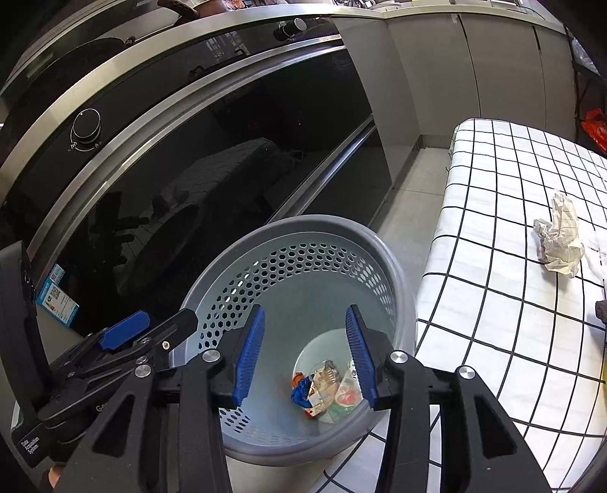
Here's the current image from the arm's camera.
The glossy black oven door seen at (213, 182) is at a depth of 341 mm.
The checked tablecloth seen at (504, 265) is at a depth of 153 mm.
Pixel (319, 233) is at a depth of 273 mm.
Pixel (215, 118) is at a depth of 304 mm.
